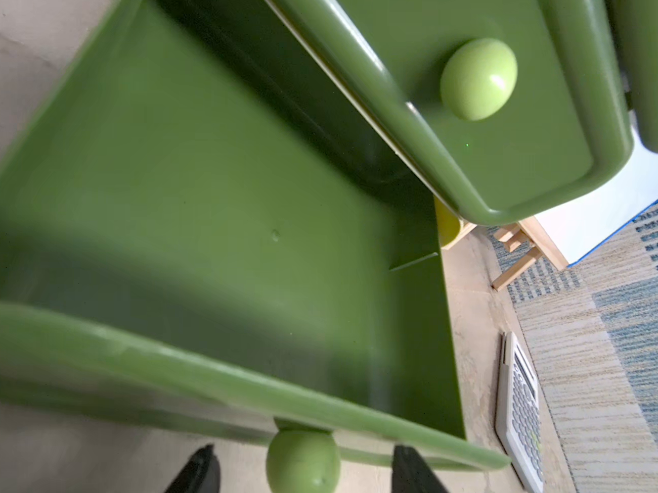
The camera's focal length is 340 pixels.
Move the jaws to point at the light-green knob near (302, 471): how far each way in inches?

Left 0.1 inches; down 0.0 inches.

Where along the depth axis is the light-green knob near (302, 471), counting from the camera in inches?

3.7 inches.

